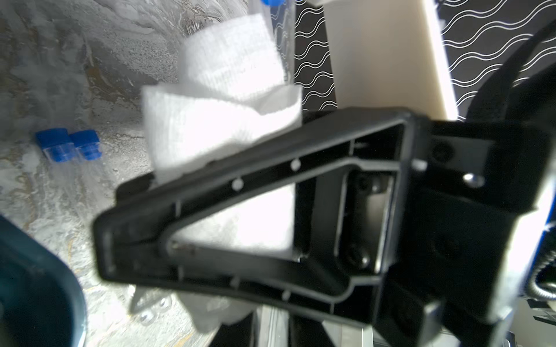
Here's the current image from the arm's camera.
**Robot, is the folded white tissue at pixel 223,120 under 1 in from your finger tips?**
nope

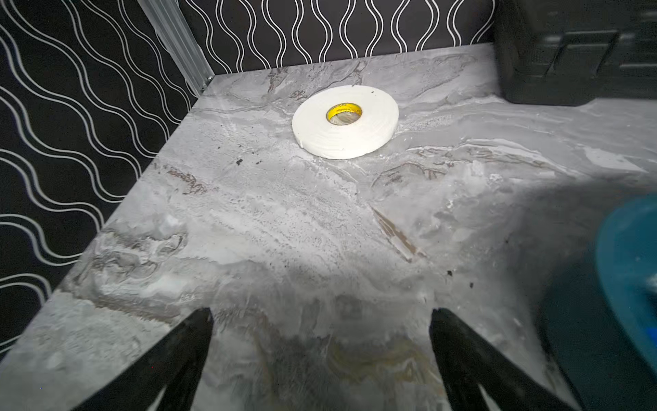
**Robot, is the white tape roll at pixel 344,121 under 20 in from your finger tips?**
yep

